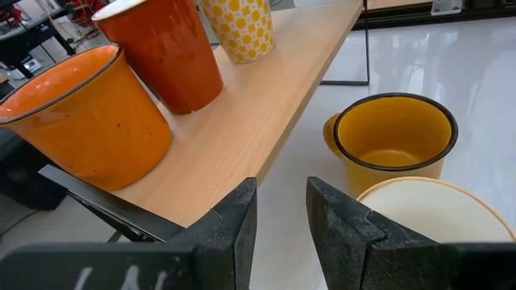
- If I push the amber-yellow mug at (391, 136) from its right side, will it move toward the centre or away from the centre of the photo?
- Toward the centre.
- If you sort the amber-yellow mug at (391, 136) and the amber mug at (81, 111) by x ascending, which is at index 0, the amber-yellow mug at (391, 136) or the amber mug at (81, 111)?
- The amber mug.
- If the photo were mistakenly rotated 180 degrees and then flipped left-to-right, which side of centre would the amber mug at (81, 111) be on, left or right?
- Left.
- Comparing closeness to the camera, which of these claims is accurate: the amber-yellow mug at (391, 136) is nearer or the amber mug at (81, 111) is nearer?
- The amber mug is nearer.
